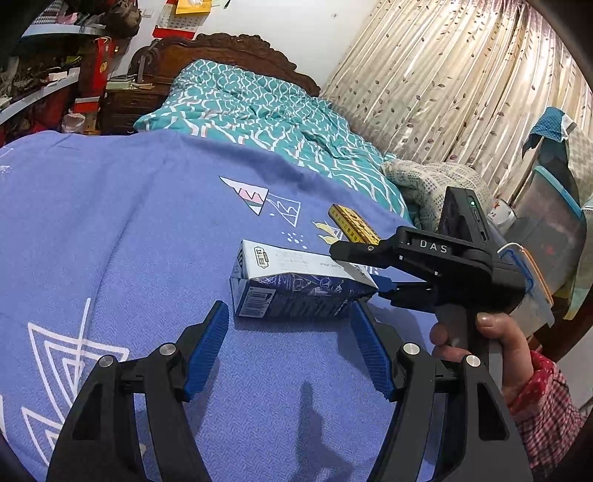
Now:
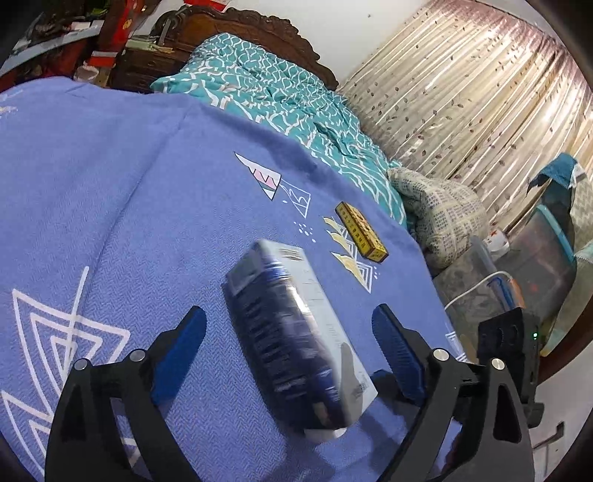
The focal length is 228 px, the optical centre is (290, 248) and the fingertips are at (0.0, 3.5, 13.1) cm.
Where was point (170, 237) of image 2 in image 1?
[162, 266]
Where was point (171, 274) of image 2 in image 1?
[165, 299]
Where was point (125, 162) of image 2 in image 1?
[116, 205]
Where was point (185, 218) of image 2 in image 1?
[175, 247]
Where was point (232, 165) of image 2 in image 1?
[218, 189]
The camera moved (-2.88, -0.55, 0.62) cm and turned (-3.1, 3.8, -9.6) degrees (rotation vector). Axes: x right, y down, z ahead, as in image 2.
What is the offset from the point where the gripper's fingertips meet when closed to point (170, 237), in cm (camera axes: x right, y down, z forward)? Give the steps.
In image 1: (162, 266)
Lens distortion: too large to triangulate
Depth ≈ 15.8 cm
Right of the camera ≈ -9.3 cm
Down from the camera ≈ -0.9 cm
Offset = (right, down, depth) - fingertips = (-9.3, -0.9, 15.8) - (0.0, 3.5, 13.1) = (-9.3, -4.4, 2.7) cm
Would closing now pinch that exact spot? no
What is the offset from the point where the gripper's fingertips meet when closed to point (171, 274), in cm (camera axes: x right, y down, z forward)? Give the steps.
In image 1: (165, 299)
Lens distortion: too large to triangulate
Depth ≈ 14.0 cm
Right of the camera ≈ -8.2 cm
Down from the camera ≈ 1.8 cm
Offset = (right, down, depth) - fingertips = (-8.2, 1.8, 14.0) - (0.0, 3.5, 13.1) = (-8.2, -1.7, 0.9) cm
Would closing now pinch that exact spot? no
